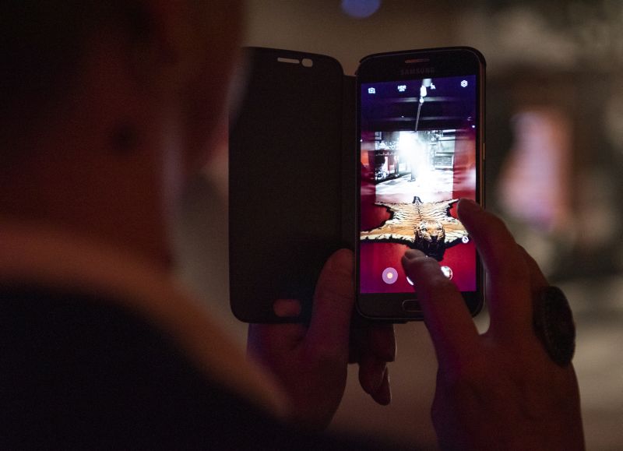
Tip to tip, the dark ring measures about 4 cm.
